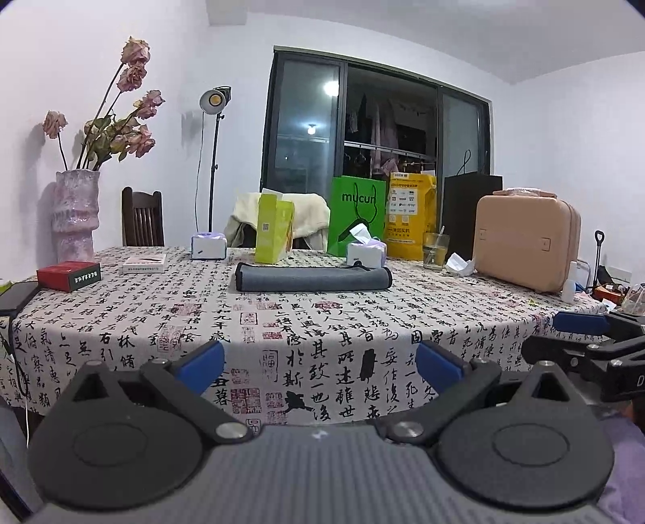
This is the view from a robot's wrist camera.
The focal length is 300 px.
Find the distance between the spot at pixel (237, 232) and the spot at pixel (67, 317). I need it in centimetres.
about 144.2 cm
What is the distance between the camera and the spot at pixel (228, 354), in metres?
about 0.313 m
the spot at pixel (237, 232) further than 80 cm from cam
yes
